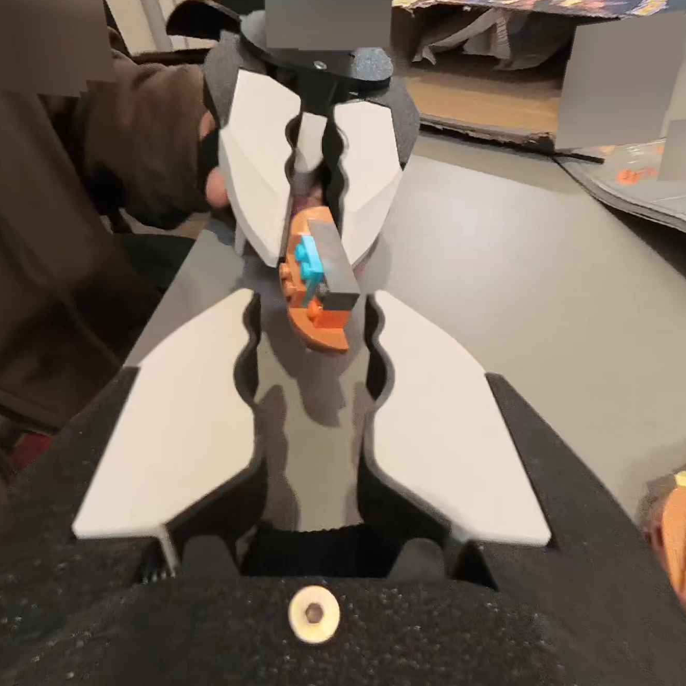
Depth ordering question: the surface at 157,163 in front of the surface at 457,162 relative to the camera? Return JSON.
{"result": true}
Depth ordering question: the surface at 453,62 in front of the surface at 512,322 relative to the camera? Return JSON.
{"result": false}
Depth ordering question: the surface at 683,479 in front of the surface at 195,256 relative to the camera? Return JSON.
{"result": true}
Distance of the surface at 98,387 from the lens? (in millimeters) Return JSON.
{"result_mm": 257}
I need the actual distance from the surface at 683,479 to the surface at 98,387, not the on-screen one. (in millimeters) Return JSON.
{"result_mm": 296}
